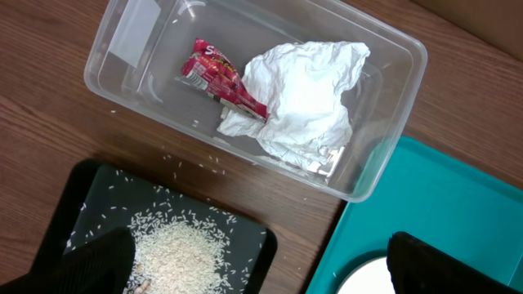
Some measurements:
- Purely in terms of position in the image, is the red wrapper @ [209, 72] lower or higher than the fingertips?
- Higher.
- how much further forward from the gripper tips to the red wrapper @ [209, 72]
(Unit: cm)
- 28 centimetres.
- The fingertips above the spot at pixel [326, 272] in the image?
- Yes.
